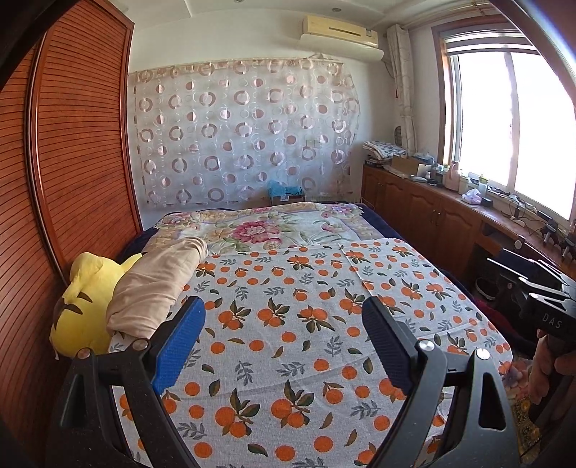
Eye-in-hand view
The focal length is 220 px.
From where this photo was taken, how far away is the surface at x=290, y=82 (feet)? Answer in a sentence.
It's 5.5 ft away.
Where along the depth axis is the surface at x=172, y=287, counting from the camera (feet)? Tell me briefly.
1.2 ft, roughly.
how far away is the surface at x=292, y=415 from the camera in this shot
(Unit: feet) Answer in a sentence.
It's about 0.6 ft away.
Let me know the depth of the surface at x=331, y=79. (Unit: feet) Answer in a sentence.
The depth is 5.6 ft.
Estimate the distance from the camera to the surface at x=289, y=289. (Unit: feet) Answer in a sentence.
Its depth is about 1.3 ft.
